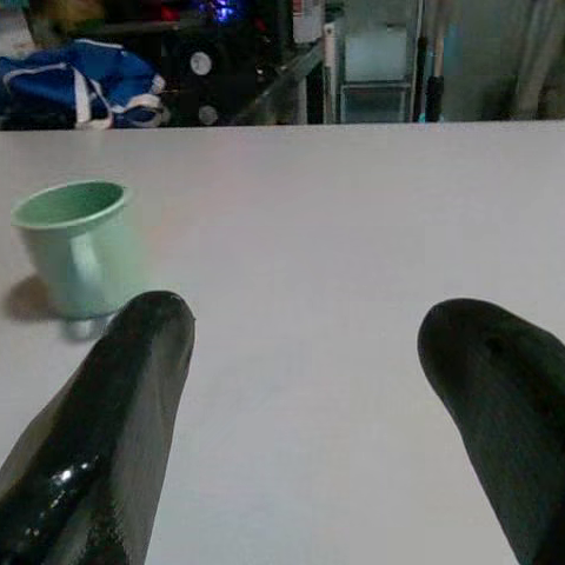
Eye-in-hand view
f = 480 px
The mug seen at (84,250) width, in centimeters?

7

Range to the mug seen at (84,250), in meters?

0.31

